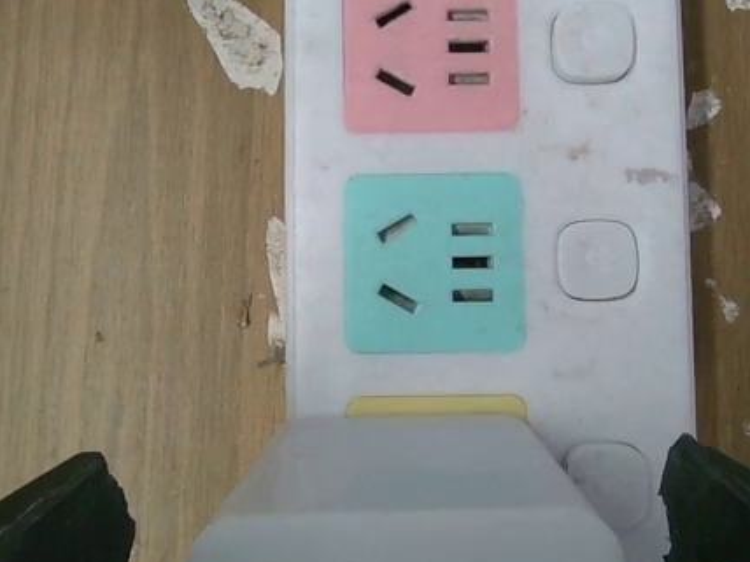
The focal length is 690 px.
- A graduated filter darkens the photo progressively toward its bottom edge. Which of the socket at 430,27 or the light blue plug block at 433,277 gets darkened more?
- the light blue plug block
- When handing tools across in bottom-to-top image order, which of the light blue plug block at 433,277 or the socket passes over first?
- the light blue plug block
